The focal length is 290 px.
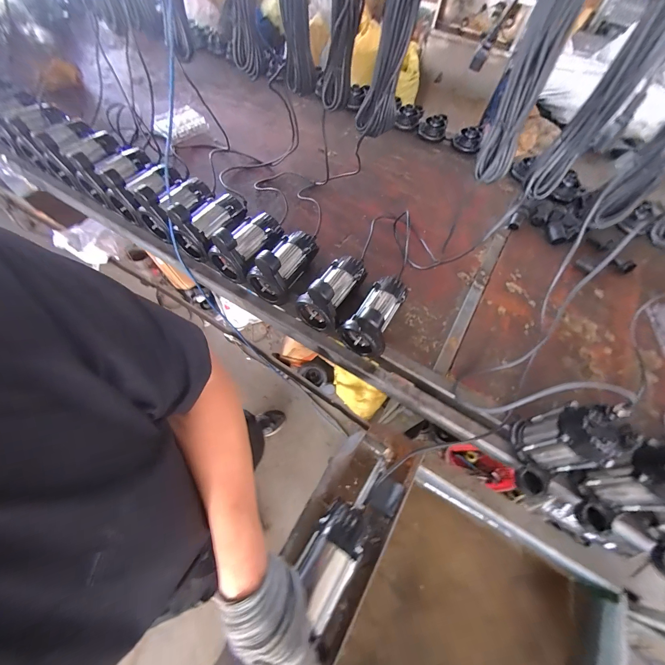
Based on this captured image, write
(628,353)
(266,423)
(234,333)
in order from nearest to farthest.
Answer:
(628,353), (266,423), (234,333)

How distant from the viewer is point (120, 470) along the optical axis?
0.716 feet

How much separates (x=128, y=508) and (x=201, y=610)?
4.209 ft

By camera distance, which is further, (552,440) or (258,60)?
(258,60)

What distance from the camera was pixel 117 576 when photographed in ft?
0.731

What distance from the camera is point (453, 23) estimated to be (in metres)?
1.908

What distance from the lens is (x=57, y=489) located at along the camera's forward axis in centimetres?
18.2

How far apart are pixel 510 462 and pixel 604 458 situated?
0.172m

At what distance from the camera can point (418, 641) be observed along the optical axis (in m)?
0.574

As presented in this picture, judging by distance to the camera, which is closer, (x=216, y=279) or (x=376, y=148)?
(x=216, y=279)

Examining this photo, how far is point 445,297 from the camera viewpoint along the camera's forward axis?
0.847 m

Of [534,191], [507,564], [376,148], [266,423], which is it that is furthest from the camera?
[266,423]

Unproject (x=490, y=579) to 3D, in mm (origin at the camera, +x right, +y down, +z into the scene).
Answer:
(322, 504, 602)

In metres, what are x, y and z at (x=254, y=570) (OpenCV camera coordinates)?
(-0.088, 0.268, 0.332)

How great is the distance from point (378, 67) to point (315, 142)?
619 mm

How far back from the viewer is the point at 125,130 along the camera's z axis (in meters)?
1.082

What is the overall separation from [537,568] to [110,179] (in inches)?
54.18

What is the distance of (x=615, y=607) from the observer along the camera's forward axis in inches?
21.91

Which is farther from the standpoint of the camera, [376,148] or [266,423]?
[266,423]

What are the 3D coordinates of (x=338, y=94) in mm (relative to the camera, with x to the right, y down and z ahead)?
(13, -534, 660)

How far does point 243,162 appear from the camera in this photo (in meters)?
1.068

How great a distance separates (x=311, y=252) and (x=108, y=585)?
732 millimetres

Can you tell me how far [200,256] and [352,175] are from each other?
57.4cm
